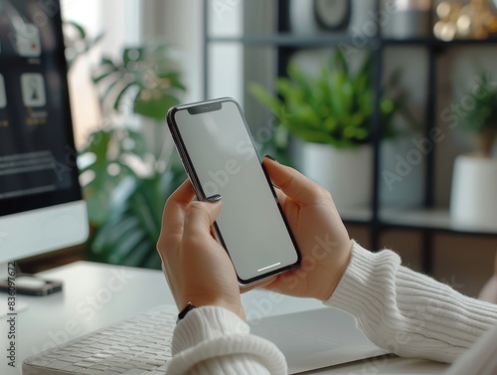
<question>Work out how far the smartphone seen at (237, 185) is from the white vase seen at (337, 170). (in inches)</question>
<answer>About 44.7 inches.</answer>
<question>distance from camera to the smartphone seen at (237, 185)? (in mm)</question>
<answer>About 924 millimetres.</answer>
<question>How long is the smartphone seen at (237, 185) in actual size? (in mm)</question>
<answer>About 147 millimetres.</answer>
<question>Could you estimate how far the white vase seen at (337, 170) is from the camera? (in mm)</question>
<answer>About 2047 millimetres.</answer>
